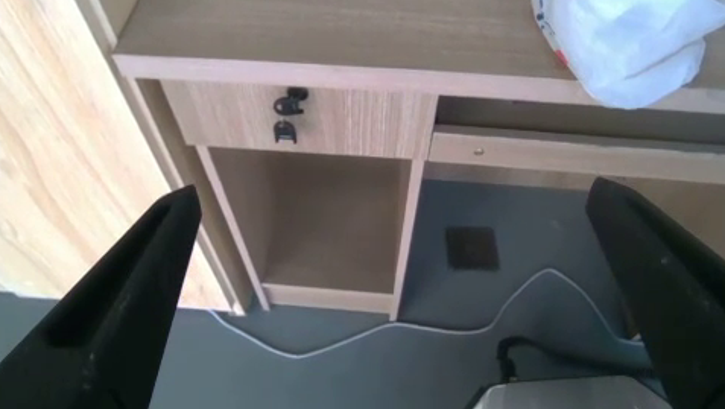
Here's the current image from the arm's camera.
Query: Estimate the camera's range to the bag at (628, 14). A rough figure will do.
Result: The bag at (628, 14) sits about 39 centimetres away.
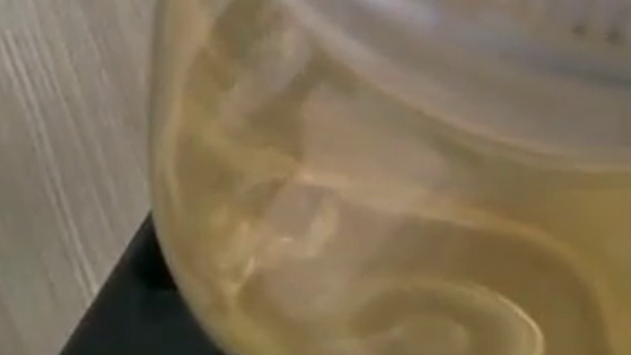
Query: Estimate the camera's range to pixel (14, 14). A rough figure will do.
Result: Pixel (14, 14) sits about 36 centimetres away.
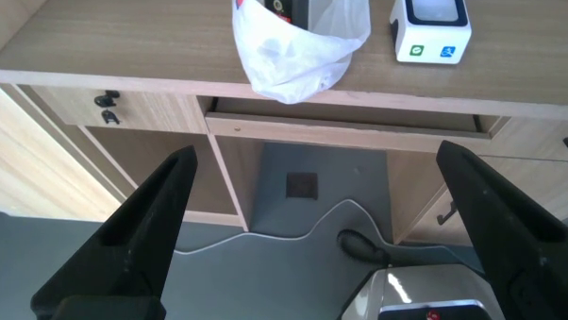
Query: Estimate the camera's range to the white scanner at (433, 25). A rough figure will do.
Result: The white scanner at (433, 25) sits about 45 centimetres away.
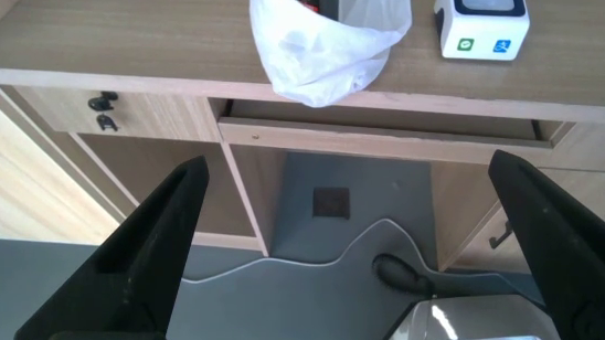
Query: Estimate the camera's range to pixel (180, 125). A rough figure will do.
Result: Pixel (180, 125) sits about 58 centimetres away.
